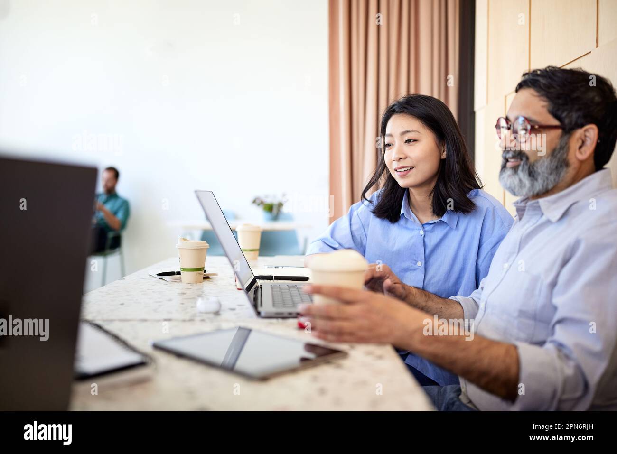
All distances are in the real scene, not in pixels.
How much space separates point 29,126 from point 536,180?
5.39m

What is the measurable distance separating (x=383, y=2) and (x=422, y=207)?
9.31 feet

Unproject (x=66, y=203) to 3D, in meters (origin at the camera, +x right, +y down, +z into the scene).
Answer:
(-0.29, -0.03, 0.54)

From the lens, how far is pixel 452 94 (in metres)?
3.62

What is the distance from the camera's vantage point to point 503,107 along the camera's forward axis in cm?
263

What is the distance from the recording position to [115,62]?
190 inches

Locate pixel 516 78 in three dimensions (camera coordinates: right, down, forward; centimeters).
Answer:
(116, -83, 247)

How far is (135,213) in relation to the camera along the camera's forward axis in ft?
15.7

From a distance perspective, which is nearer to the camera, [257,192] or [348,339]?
[348,339]

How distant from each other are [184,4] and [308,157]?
83.2 inches

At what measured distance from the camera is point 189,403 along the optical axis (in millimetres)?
513

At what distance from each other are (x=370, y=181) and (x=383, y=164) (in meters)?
0.08

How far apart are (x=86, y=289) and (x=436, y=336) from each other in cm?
53

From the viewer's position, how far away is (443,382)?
1.26 meters

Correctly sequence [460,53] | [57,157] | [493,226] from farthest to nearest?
[460,53], [493,226], [57,157]

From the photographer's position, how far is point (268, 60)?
476 cm

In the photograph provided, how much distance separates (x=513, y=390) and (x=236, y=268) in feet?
1.91

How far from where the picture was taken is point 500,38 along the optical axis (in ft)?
9.00

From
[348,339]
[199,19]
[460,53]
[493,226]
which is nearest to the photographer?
[348,339]

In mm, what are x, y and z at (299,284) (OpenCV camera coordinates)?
(-25, 161, 1235)

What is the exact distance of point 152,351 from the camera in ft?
2.19

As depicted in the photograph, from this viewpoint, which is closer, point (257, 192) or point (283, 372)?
point (283, 372)

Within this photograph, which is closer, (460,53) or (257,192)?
(460,53)
